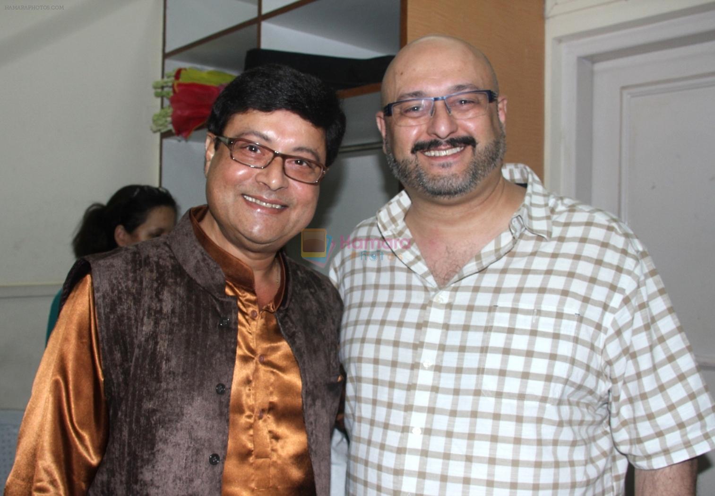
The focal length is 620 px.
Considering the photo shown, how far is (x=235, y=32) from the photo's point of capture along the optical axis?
275cm

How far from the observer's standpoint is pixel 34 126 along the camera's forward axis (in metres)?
2.89

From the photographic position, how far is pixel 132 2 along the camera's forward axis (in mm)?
3229

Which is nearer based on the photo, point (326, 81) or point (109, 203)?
point (326, 81)

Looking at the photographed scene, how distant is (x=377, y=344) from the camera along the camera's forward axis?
59.5 inches

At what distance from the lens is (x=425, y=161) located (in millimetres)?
1473

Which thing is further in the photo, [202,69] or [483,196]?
[202,69]

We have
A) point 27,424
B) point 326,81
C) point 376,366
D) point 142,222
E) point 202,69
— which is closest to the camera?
point 27,424

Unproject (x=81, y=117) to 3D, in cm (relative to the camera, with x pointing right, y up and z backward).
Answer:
(-136, 64, -304)

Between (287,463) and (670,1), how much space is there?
1.89 m

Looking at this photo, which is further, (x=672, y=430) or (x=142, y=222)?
(x=142, y=222)

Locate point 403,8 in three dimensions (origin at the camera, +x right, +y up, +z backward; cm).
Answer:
(14, 73, -187)

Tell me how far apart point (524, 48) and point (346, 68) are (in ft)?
2.18

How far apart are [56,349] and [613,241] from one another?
1.18 meters

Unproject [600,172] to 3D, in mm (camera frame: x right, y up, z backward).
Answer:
(976, 303, -2475)

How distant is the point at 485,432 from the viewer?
1.32 meters

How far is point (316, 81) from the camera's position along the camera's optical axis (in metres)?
1.44

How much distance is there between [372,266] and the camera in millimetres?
1636

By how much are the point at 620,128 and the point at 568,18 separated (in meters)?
0.47

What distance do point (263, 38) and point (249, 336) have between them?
1557mm

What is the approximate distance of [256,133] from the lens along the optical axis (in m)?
1.35

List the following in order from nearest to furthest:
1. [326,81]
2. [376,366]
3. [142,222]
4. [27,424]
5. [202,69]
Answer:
[27,424] → [376,366] → [326,81] → [142,222] → [202,69]

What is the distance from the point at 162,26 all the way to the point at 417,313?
258 centimetres
